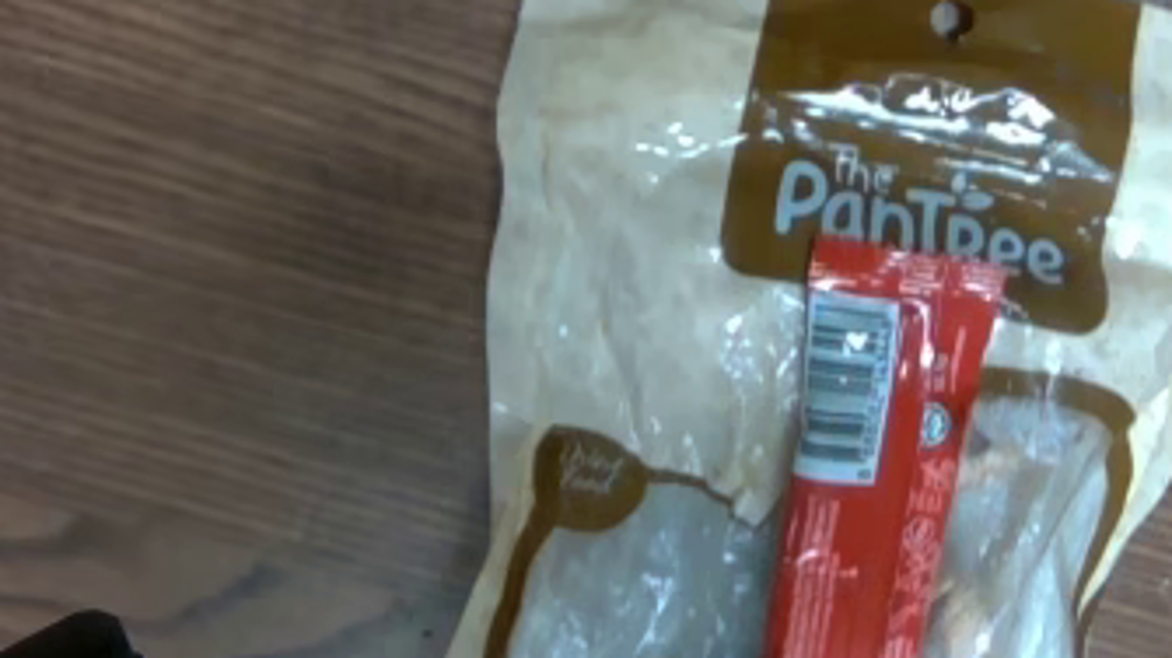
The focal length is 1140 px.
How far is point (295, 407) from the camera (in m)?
0.233
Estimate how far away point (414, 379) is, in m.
0.231
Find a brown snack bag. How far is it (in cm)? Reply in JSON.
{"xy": [771, 89], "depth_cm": 20.1}
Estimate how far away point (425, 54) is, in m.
0.218
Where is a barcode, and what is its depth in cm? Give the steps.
Location: (848, 323)
Opposite edges: (839, 482), (855, 297)
Size in the image = √((855 − 839)² + (482 − 297)²) = 186 px
Real size ≈ 3.2 cm
Depth = focal length × real size / size in the image = 1140 × 3.2 / 186 = 19.6 cm
